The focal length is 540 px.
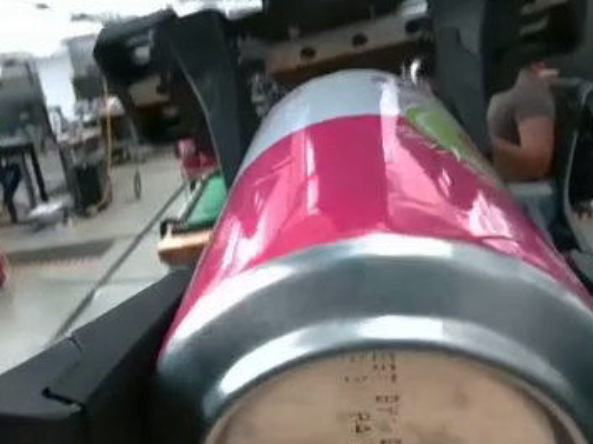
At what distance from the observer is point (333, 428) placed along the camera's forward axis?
2.49 inches

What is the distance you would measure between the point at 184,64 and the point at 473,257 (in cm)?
14.3

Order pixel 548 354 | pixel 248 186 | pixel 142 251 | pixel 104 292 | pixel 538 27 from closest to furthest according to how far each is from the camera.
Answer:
pixel 548 354
pixel 248 186
pixel 538 27
pixel 104 292
pixel 142 251

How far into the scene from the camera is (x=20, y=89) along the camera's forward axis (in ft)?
17.13

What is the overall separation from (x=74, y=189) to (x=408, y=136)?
5.89 m

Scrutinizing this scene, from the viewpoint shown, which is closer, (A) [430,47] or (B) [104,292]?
(A) [430,47]

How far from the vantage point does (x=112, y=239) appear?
4827 mm

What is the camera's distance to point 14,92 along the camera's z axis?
5205 mm

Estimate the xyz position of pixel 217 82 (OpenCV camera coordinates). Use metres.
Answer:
(-0.026, -0.046, 0.176)

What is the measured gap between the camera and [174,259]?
5.490ft

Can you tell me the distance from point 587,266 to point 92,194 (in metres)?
5.93

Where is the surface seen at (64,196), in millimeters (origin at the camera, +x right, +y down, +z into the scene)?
(-2430, -271, 5591)

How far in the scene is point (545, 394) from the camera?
5.8 centimetres

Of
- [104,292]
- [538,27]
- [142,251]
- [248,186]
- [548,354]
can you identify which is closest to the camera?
[548,354]

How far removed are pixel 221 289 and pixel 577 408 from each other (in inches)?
1.62

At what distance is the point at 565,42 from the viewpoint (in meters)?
0.20

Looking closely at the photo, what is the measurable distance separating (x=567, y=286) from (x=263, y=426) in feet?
0.13

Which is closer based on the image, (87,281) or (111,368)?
(111,368)

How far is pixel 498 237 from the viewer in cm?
6.6

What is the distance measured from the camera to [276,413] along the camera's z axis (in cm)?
6.3

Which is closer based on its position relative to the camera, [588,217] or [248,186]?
[248,186]

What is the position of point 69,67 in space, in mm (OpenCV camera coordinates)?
(-2285, -1552, 5317)
